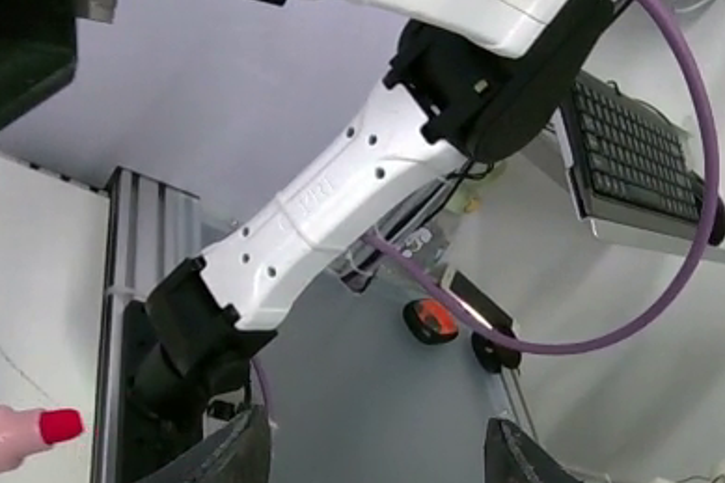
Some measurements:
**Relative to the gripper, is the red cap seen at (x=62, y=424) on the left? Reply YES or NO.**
YES.

